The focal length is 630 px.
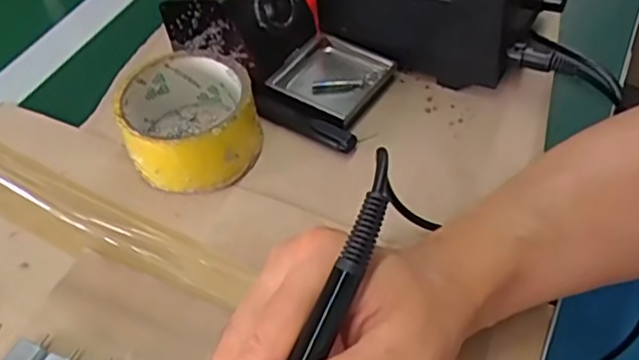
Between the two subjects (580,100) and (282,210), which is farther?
(580,100)

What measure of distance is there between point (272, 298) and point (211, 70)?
214 mm

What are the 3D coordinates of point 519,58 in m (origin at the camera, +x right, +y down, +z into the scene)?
(0.137, -0.083, 0.431)

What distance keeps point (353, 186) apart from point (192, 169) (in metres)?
0.100

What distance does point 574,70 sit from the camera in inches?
16.71

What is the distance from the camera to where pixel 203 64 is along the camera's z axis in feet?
1.370

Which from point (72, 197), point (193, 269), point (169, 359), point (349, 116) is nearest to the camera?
point (169, 359)

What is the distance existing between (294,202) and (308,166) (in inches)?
1.18

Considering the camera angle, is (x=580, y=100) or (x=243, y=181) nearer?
(x=243, y=181)

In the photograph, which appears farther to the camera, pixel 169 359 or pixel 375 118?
pixel 375 118

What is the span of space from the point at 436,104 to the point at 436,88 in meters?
0.017

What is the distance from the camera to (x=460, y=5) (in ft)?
1.318

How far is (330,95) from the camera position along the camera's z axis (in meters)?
0.443

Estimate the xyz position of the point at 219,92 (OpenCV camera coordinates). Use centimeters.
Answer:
(-7.0, -6.1, 43.9)

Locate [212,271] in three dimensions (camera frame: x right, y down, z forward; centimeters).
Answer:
(-6.1, 5.3, 36.3)

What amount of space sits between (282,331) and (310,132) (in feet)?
0.664

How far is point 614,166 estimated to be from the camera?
0.327 metres

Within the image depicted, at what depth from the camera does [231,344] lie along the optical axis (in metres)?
0.257

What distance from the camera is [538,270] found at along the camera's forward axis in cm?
30.5

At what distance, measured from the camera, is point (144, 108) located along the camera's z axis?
42.5 cm

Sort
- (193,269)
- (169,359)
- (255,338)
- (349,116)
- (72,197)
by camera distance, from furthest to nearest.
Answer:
1. (349,116)
2. (72,197)
3. (193,269)
4. (169,359)
5. (255,338)

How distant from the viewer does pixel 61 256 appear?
37.2 cm

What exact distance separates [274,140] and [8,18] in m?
0.841
